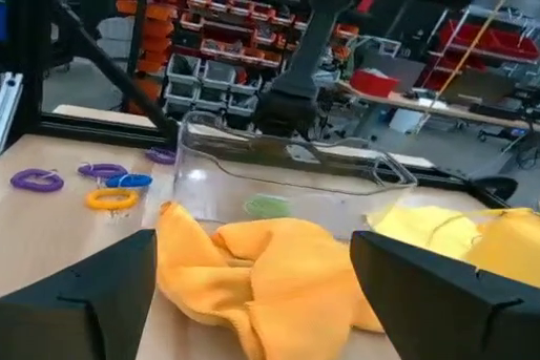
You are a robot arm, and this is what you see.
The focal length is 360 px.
Question: The orange cloth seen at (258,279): nearer than 300 millimetres to the end effector's fingertips? (yes/no)
Answer: yes

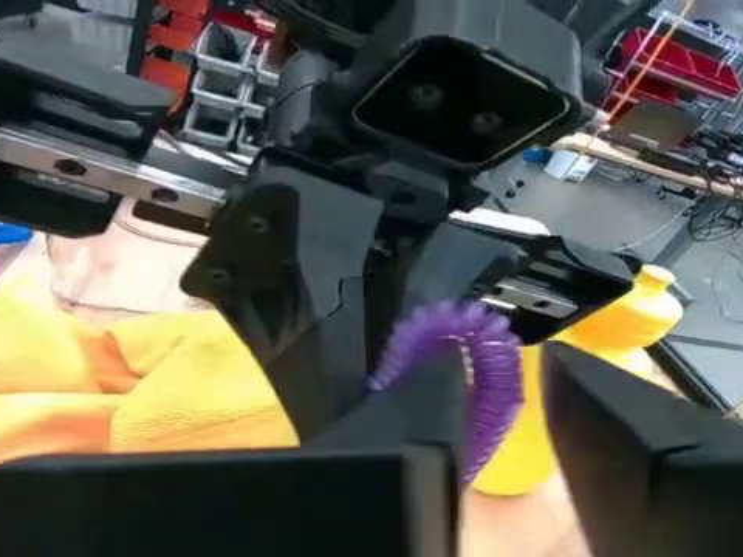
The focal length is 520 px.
Question: The yellow bottle seen at (626,327): nearer than 80 millimetres to the end effector's fingertips? (yes/no)
Answer: no

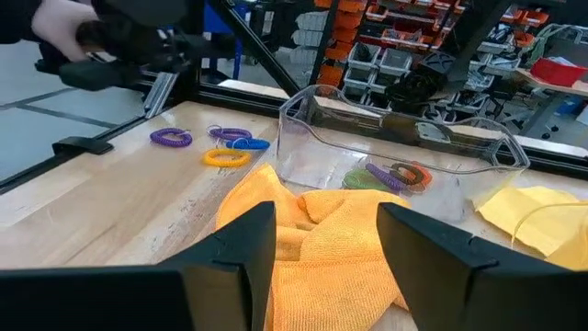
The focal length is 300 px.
Question: The cloth seen at (335,291): nearer than 300 millimetres to the end effector's fingertips? (yes/no)
Answer: yes

